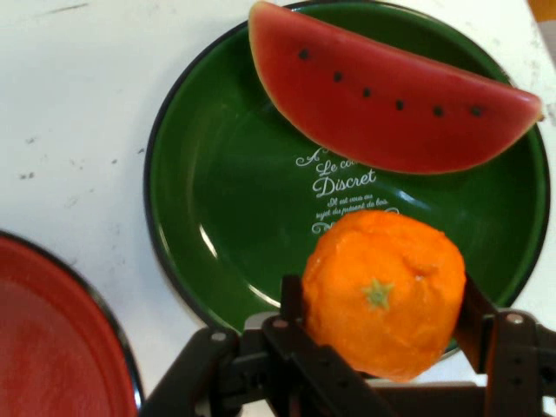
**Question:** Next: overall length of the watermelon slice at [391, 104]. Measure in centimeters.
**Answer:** about 13.7 centimeters

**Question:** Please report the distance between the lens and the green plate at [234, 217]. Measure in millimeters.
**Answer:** about 314 millimeters

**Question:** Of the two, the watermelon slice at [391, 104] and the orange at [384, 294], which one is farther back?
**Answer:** the watermelon slice

